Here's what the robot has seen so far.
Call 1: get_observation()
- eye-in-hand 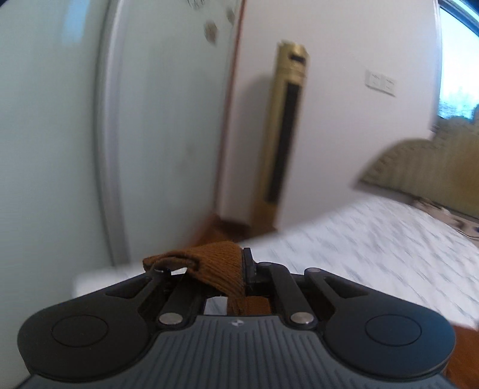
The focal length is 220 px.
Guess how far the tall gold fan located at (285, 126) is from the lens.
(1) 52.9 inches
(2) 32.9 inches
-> (2) 32.9 inches
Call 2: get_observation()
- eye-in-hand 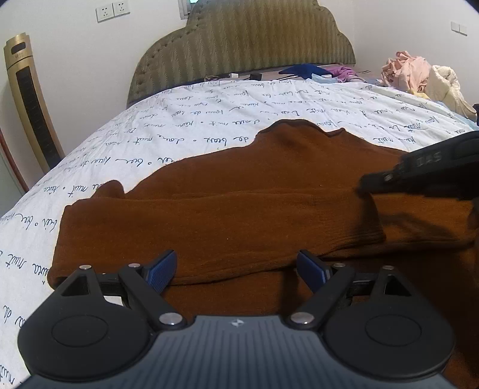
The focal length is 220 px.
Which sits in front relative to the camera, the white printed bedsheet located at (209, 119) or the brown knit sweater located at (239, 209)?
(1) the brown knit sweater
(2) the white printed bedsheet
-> (1) the brown knit sweater
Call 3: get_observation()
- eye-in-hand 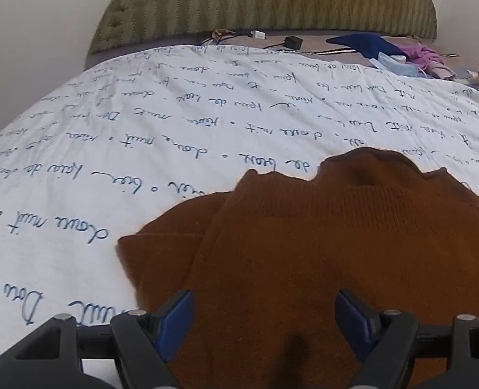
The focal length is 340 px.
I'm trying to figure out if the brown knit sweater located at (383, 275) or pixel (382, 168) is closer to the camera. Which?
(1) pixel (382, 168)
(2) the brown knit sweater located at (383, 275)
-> (2) the brown knit sweater located at (383, 275)
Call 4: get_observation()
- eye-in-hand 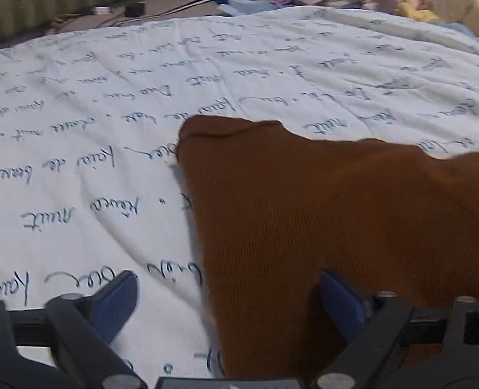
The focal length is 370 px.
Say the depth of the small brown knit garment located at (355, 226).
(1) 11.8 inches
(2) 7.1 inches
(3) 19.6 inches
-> (2) 7.1 inches
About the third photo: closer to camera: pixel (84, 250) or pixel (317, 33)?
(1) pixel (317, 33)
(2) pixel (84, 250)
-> (2) pixel (84, 250)
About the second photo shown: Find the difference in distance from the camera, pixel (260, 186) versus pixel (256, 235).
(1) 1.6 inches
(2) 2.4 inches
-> (2) 2.4 inches
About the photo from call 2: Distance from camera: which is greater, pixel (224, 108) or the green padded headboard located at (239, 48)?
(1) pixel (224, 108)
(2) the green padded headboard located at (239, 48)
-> (2) the green padded headboard located at (239, 48)
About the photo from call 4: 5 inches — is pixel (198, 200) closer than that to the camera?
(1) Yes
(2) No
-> (2) No
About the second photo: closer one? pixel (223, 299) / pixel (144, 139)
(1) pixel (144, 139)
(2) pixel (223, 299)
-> (2) pixel (223, 299)
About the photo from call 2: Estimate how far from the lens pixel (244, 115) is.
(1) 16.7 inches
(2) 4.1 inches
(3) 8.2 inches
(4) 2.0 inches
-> (1) 16.7 inches
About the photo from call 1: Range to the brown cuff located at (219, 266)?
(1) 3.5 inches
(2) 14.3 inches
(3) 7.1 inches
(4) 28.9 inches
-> (1) 3.5 inches
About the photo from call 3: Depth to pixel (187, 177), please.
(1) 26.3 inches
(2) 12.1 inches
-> (2) 12.1 inches
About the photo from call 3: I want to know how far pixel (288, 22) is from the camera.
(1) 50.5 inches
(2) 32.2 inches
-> (1) 50.5 inches
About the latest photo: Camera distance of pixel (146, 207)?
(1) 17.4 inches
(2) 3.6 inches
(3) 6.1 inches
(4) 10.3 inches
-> (4) 10.3 inches
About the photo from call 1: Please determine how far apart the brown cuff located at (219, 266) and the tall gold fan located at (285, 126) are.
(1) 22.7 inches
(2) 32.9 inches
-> (2) 32.9 inches
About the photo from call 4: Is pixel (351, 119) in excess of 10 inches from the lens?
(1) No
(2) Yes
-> (2) Yes
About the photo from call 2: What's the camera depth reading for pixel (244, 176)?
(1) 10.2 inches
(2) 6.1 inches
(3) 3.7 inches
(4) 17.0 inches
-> (1) 10.2 inches
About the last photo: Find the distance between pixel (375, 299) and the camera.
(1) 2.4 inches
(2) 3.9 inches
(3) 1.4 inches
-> (2) 3.9 inches
